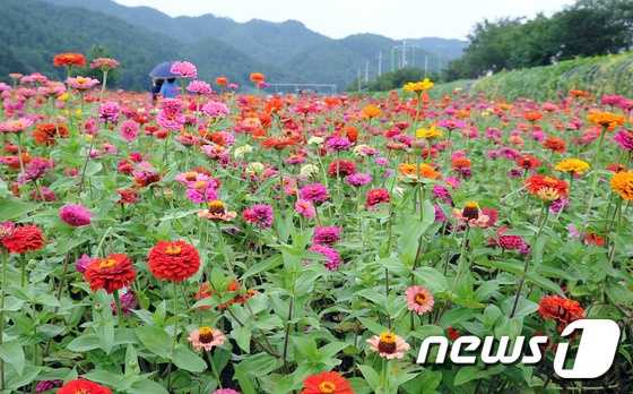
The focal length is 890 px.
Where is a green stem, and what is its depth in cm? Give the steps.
Pixel: (528, 260)
Opposite edges: (510, 317), (547, 206)
Apparent size = √((547 − 510)² + (317 − 206)²) = 117 px
True size ≈ 17.8 cm
Distance from the camera = focal length × true size ÷ apparent size = 890 × 17.8 ÷ 117 = 135.4 cm
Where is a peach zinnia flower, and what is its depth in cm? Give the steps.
Pixel: (389, 345)
Opposite edges: (367, 341), (408, 349)
Apparent size = √((408 − 367)² + (349 − 341)²) = 42 px
True size ≈ 5.4 cm
Distance from the camera = focal length × true size ÷ apparent size = 890 × 5.4 ÷ 42 = 114.4 cm
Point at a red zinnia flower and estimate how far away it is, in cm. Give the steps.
Pixel: (173, 260)
Opposite edges: (148, 260), (199, 260)
Apparent size = 199 − 148 = 51 px
True size ≈ 6.9 cm
Distance from the camera = focal length × true size ÷ apparent size = 890 × 6.9 ÷ 51 = 120.4 cm
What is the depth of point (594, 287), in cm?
145.2
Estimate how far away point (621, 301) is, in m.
1.432
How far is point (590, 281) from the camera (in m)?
1.475
